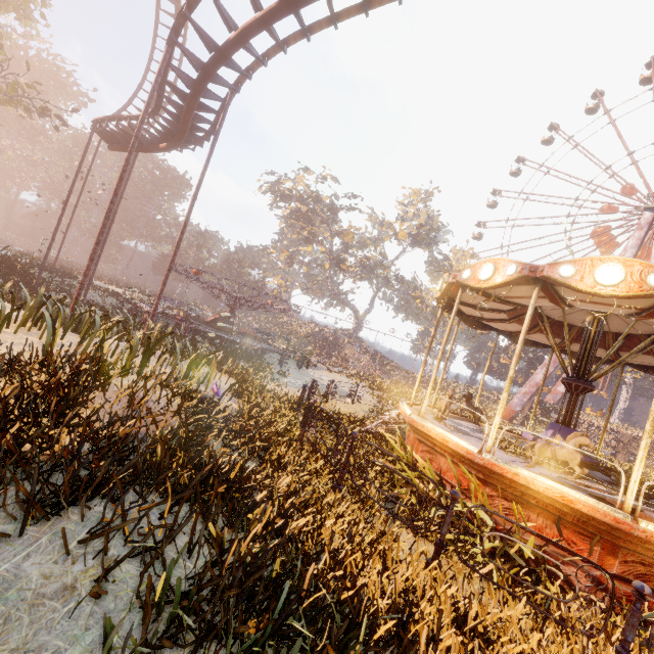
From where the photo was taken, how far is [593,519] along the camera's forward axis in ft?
15.9

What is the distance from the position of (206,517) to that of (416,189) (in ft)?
221

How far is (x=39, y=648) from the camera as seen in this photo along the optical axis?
1.63 metres

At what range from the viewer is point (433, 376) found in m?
7.83

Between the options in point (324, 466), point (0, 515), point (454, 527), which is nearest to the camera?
point (0, 515)

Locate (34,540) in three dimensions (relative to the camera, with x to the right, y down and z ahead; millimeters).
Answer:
(-1992, 1449, 2225)

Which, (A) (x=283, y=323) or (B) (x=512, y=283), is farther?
(A) (x=283, y=323)

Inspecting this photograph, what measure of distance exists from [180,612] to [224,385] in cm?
991

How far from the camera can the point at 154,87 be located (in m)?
10.1

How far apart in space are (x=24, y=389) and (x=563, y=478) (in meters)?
9.22

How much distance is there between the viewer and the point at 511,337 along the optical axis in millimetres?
12117

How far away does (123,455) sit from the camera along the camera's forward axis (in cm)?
301

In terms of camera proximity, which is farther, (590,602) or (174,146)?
(174,146)

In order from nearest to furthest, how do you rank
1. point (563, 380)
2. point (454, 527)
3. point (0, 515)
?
point (0, 515)
point (454, 527)
point (563, 380)

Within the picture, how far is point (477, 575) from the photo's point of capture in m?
5.10

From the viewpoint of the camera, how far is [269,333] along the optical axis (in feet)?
70.3

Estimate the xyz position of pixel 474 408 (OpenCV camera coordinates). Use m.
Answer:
(4.86, 2.67, 10.76)

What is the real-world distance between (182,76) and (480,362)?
7559 centimetres

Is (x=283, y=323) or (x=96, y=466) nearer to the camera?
(x=96, y=466)

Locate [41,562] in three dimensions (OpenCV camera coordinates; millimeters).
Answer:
(-1813, 1495, 2076)

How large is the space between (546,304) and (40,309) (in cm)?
1148

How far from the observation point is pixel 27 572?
1.99 m

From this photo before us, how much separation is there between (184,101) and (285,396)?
35.7 feet
